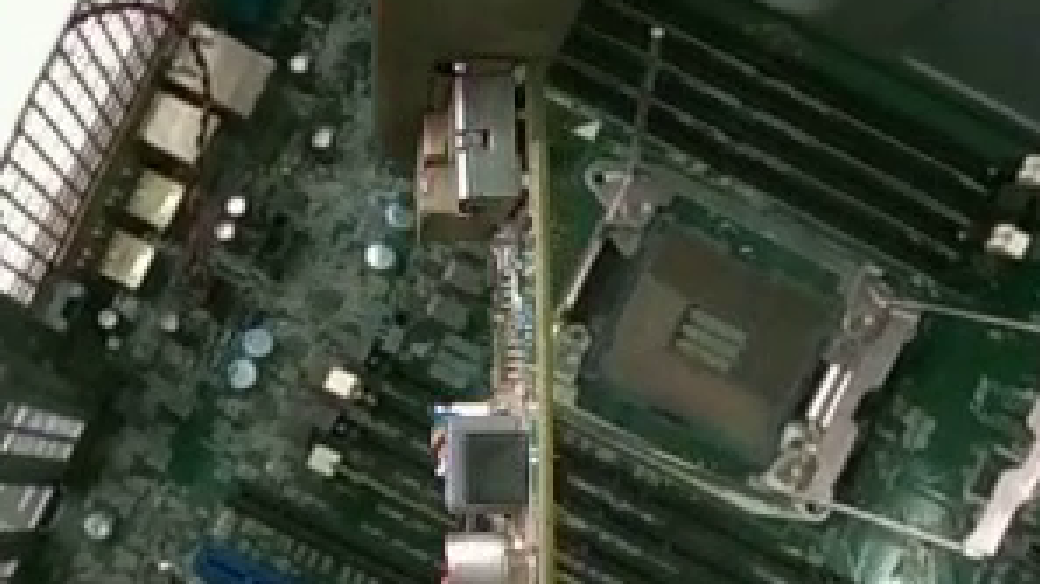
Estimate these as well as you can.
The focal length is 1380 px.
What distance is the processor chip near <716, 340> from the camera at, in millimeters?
386 mm.

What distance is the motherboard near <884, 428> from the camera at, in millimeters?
388 mm.

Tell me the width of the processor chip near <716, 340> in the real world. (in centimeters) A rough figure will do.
5 cm.

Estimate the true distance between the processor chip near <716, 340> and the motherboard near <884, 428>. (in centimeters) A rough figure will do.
5 cm.

